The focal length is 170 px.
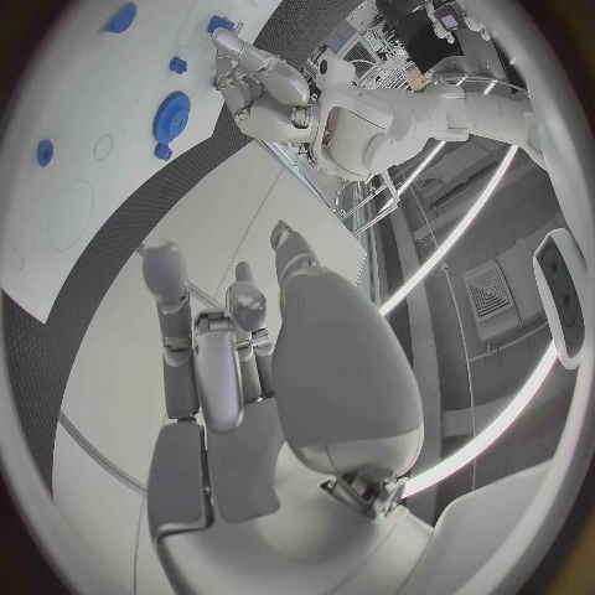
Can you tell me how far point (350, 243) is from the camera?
1.064 meters

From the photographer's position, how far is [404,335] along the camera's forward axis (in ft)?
6.716

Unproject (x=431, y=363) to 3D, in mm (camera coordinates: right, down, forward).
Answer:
(1713, 646, 1571)

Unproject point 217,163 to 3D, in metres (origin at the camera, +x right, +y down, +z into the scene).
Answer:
(-0.178, -0.260, 0.332)

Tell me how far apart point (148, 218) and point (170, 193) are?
54mm

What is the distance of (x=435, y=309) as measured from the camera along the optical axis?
6.104ft

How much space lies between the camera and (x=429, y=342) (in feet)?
5.543

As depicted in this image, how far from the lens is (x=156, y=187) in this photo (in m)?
0.182

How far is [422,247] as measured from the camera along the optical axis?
223.9cm

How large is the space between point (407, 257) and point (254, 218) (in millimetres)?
2379

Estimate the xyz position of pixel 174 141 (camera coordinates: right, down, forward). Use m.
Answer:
(-0.150, -0.160, 0.147)

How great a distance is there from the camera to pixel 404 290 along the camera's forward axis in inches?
63.98

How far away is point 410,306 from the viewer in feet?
6.911

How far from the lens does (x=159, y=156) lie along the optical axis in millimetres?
120
